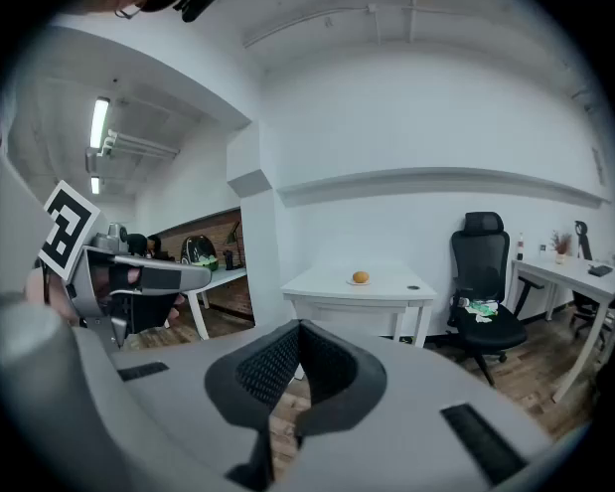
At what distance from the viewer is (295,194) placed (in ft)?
4.49

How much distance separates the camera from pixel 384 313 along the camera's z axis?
119.4cm

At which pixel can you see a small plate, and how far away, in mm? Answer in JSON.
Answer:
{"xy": [351, 282], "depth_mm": 827}

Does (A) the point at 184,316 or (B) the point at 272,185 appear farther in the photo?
(A) the point at 184,316

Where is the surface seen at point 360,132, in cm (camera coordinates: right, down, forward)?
(40.7, -87.0, 95.9)

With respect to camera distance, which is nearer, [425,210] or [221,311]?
[425,210]

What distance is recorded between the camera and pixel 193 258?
1.24 m

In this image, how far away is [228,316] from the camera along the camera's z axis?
1873 mm

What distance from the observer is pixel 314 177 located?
1127 mm

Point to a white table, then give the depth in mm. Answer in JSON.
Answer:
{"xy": [321, 285], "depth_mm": 849}

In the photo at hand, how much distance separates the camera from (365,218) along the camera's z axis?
1.17 metres

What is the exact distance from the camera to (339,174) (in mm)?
1057

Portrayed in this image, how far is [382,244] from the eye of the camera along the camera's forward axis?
1.14 meters

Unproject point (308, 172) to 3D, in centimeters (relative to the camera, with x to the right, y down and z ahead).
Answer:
(0.9, -59.4, 113.9)

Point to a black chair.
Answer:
[483,287]

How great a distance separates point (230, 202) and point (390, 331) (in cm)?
207.9

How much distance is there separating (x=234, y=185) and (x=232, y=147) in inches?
14.73

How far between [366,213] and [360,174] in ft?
1.02

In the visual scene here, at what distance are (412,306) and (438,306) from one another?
2.475 feet

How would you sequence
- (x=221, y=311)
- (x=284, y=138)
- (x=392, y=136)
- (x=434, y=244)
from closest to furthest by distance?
(x=392, y=136)
(x=434, y=244)
(x=284, y=138)
(x=221, y=311)
